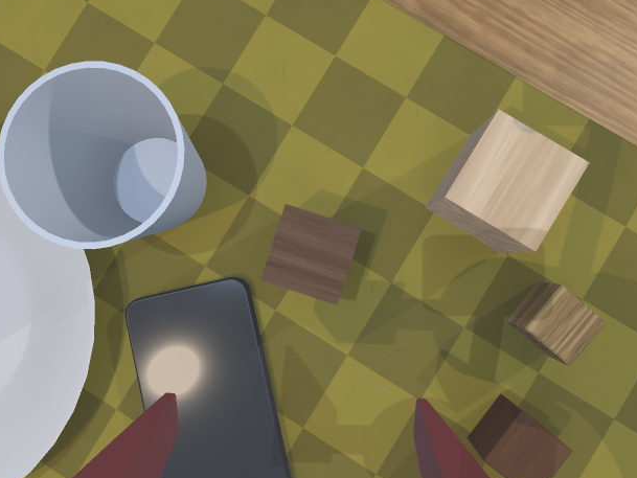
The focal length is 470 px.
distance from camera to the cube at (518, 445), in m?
0.240
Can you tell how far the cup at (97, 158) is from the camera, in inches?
10.5
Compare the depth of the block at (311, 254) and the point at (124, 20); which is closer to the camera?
block at (311, 254)
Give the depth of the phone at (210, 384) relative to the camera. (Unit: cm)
27.2
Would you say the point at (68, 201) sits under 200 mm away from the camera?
no
